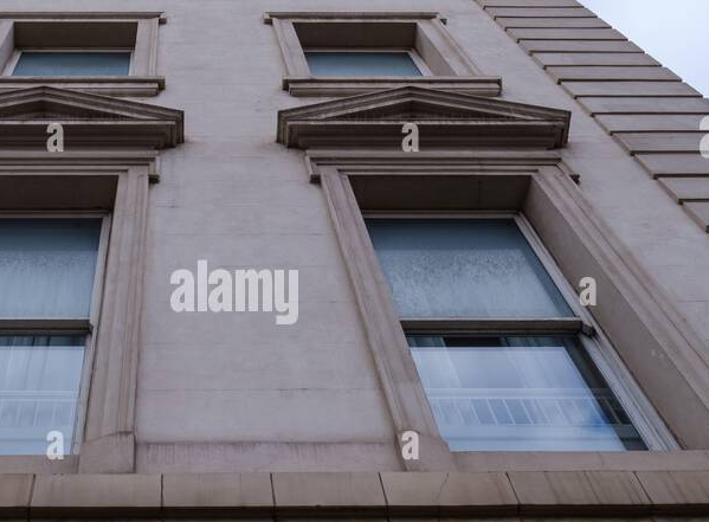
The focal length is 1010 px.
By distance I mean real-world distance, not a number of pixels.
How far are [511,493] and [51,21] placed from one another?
11315 mm

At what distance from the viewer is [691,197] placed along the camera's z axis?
9669 mm

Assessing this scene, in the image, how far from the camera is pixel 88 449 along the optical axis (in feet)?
19.7

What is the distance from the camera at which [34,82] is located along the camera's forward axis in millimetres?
11118

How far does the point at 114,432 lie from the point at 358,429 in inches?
61.6

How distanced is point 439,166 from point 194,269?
9.91ft

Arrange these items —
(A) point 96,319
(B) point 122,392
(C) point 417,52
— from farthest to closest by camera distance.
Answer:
1. (C) point 417,52
2. (A) point 96,319
3. (B) point 122,392

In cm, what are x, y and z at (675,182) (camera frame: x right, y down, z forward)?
(296, -71, 994)

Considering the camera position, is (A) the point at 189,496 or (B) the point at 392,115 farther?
(B) the point at 392,115

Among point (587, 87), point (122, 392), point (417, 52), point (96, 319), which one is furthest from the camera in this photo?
point (417, 52)

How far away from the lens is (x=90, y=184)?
942 centimetres

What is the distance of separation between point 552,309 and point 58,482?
4780 mm

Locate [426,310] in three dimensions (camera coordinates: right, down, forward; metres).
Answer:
(0.59, 0.42, 8.56)

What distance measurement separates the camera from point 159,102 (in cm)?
1150

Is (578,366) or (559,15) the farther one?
(559,15)

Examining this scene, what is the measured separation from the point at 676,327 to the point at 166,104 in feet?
20.4

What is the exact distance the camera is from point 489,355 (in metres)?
8.07

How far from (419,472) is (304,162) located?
186 inches

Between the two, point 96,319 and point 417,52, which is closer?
point 96,319

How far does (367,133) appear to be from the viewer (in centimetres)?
1030

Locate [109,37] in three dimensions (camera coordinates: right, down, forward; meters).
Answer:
(-3.57, -3.25, 14.65)

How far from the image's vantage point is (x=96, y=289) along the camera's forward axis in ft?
27.3

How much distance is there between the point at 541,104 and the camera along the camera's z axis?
11.9m
